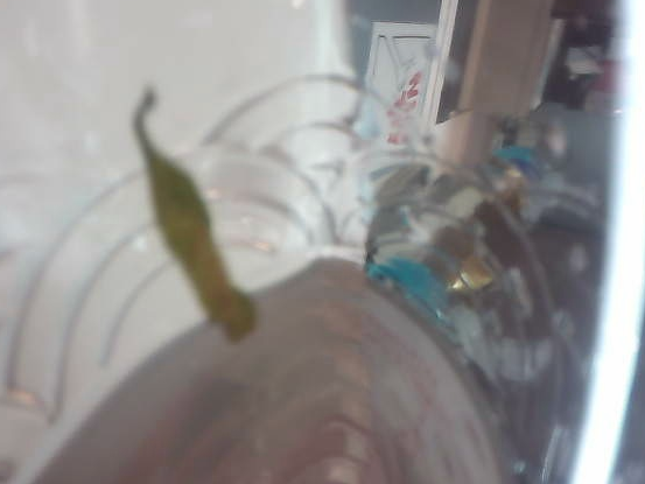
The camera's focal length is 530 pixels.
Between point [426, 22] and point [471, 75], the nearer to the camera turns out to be point [426, 22].
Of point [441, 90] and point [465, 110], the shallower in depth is point [441, 90].
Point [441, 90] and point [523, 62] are 0.10 meters apart.
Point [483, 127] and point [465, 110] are 0.04 meters apart.
